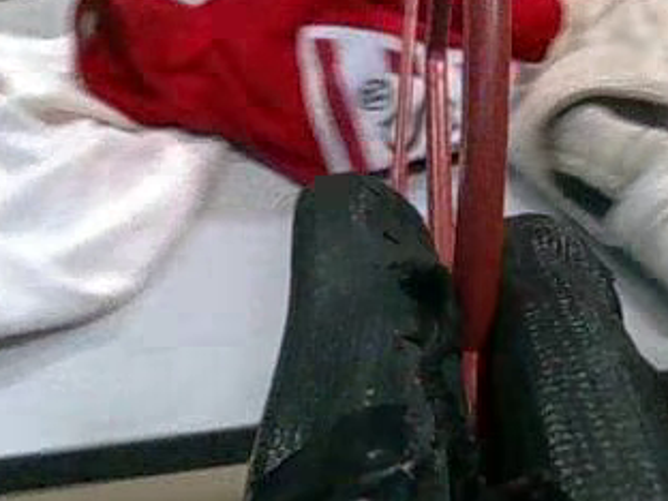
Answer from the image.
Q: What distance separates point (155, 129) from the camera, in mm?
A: 422
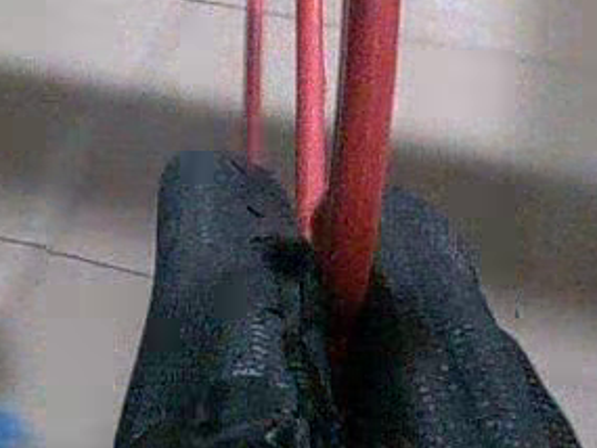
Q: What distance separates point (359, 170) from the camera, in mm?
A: 68
